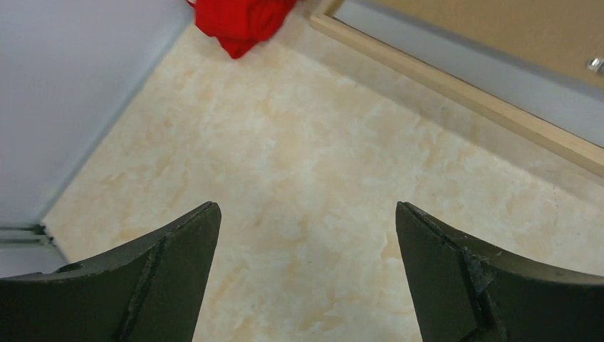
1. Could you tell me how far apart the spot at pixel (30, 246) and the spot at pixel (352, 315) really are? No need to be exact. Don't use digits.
fifty-four centimetres
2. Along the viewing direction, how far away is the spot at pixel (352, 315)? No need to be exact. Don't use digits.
thirty-three centimetres
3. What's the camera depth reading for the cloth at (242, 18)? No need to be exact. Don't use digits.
forty centimetres
